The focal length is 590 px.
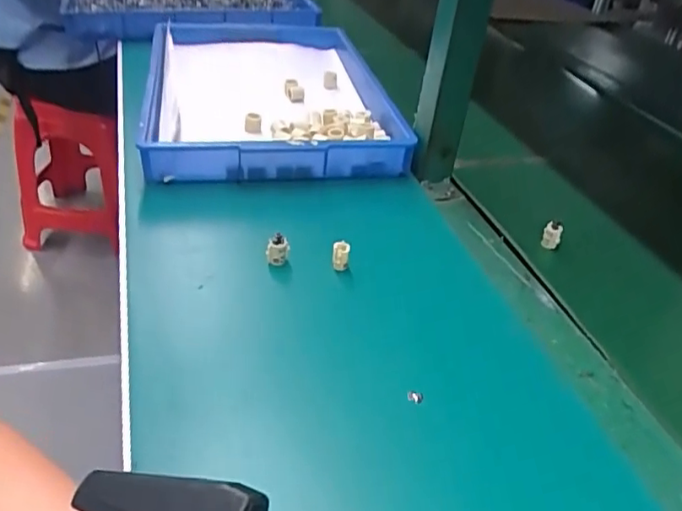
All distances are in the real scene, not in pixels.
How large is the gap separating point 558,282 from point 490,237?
48.9 centimetres

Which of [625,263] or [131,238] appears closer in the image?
[131,238]

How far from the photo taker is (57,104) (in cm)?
168.7

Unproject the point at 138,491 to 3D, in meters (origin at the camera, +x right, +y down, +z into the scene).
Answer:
(-0.076, 0.089, 0.222)

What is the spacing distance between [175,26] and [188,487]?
3.316ft

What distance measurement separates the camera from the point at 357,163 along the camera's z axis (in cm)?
63.3

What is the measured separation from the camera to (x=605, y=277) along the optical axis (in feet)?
3.373

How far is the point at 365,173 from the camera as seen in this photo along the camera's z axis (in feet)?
2.132

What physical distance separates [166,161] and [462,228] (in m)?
0.304

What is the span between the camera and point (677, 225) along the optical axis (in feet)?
3.116

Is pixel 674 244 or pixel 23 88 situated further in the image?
pixel 23 88

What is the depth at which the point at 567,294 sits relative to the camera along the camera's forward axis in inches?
41.19

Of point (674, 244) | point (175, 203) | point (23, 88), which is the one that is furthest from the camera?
point (23, 88)

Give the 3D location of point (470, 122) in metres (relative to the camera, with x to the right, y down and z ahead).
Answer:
(0.177, -0.182, 0.807)

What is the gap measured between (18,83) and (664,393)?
5.504ft

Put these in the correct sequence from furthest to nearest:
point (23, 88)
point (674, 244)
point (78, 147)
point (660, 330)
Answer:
point (78, 147) > point (23, 88) > point (660, 330) > point (674, 244)

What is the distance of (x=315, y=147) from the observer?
1.977ft

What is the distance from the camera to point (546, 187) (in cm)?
84.7

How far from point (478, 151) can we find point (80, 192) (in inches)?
69.33

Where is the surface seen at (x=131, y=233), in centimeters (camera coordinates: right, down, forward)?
(-21.7, -2.3, 60.9)

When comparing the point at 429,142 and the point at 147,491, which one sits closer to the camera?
the point at 147,491

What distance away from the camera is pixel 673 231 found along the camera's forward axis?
0.959 metres

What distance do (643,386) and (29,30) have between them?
162.0 cm
